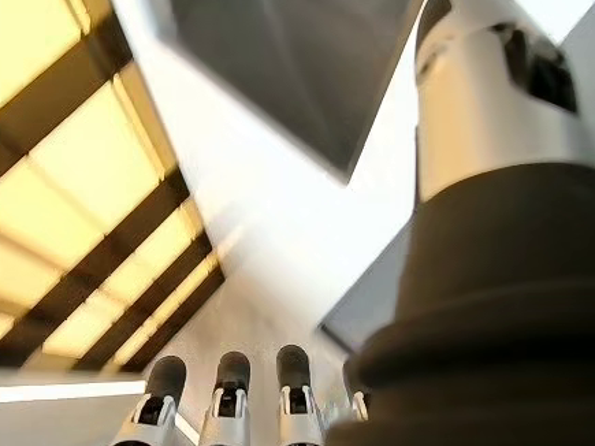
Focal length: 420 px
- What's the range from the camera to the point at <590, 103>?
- About 117 cm.
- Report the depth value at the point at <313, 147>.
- It's 59 cm away.
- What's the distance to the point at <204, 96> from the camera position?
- Around 71 cm.
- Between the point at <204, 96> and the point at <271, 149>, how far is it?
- Around 16 cm.
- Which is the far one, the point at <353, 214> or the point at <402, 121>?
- the point at <353, 214>
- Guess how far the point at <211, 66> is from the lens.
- Depth: 64 cm.
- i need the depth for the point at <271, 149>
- The point at <271, 149> sits about 66 cm away.
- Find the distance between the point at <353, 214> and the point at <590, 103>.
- roughly 89 cm
